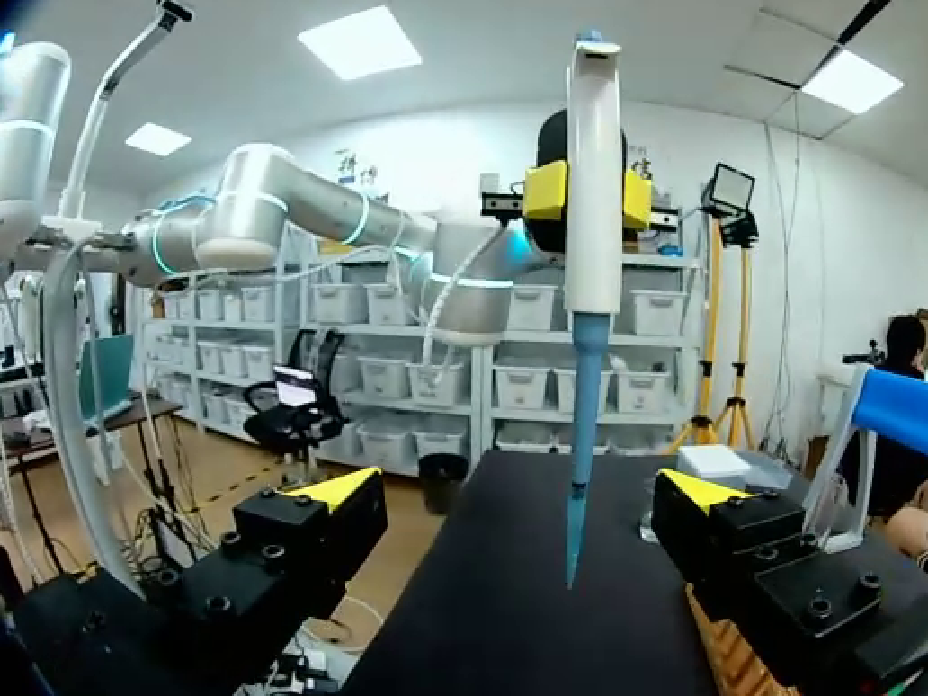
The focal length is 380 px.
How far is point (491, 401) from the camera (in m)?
2.05
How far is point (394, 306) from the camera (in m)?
2.04
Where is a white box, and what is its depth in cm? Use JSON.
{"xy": [533, 299], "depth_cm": 193.6}
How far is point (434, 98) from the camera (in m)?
2.35
